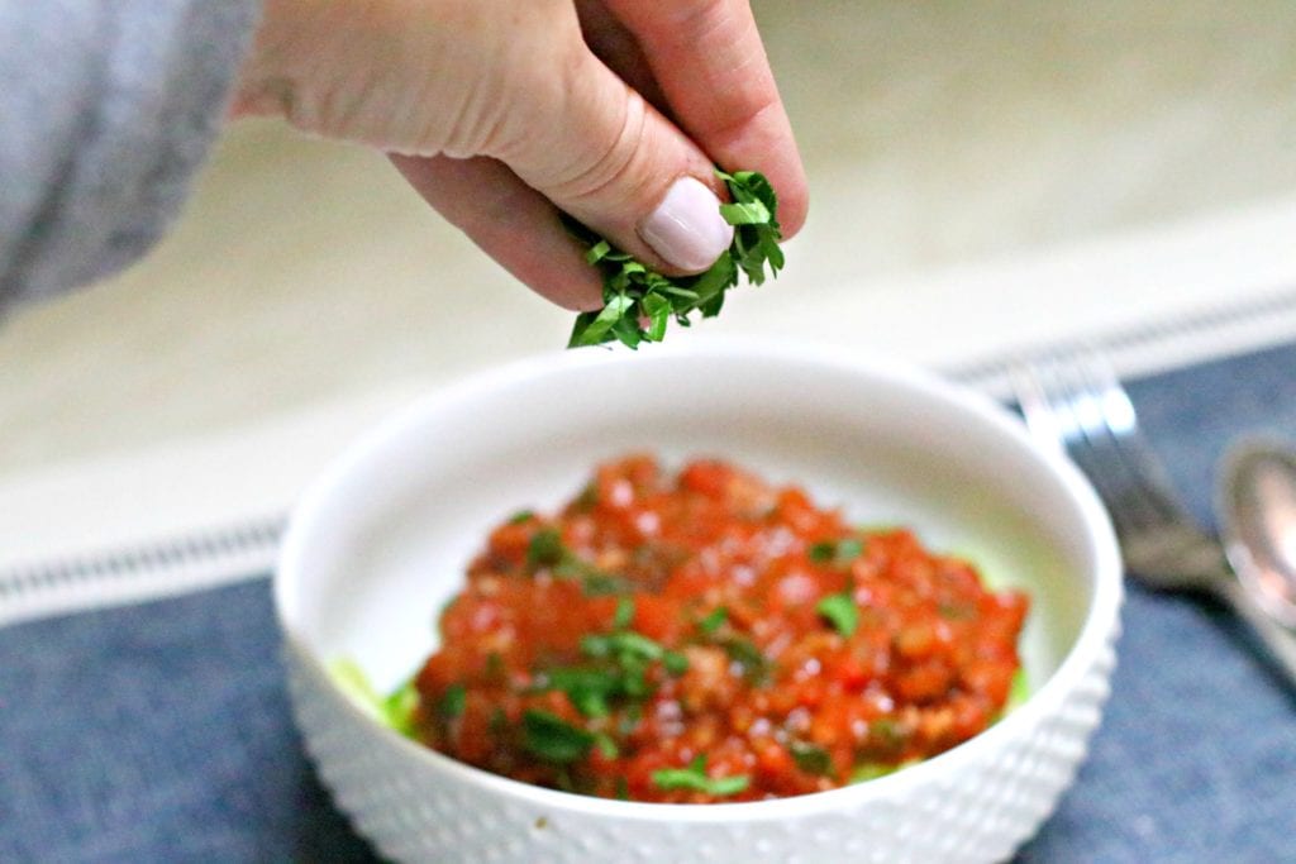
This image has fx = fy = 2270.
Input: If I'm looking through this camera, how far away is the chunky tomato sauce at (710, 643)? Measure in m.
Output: About 0.407m.
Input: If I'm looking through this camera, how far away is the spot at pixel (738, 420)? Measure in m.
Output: About 0.479m.
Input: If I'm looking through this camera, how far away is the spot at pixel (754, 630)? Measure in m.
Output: About 0.410m.
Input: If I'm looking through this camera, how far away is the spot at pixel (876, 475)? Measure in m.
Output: About 0.473m.
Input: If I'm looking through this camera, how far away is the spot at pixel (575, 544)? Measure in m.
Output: About 0.441m.
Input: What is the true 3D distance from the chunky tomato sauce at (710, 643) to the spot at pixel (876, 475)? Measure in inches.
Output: ~3.1in
